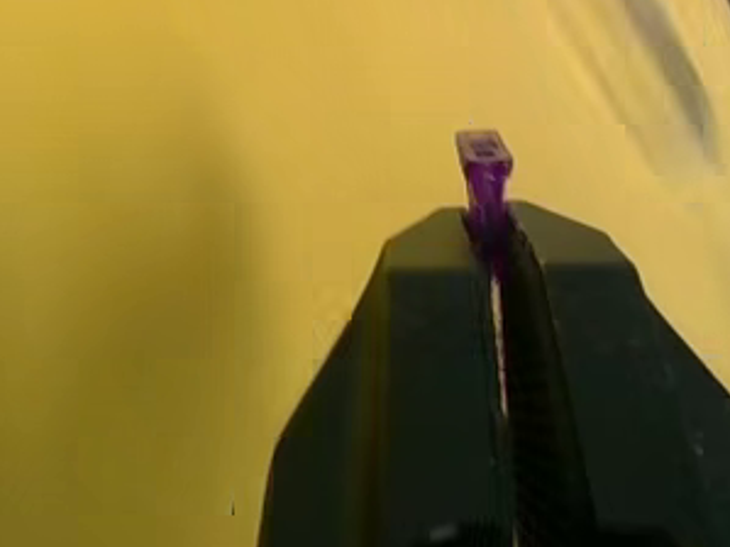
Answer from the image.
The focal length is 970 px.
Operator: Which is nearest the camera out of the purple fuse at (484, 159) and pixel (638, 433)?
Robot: Pixel (638, 433), I think.
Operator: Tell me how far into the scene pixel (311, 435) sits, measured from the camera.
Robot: About 6.8 cm from the camera.
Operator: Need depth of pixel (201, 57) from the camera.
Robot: 15.0 cm.
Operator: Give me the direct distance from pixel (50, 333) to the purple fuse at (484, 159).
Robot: It's about 5.3 cm.
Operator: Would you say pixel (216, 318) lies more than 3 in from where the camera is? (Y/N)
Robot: Y
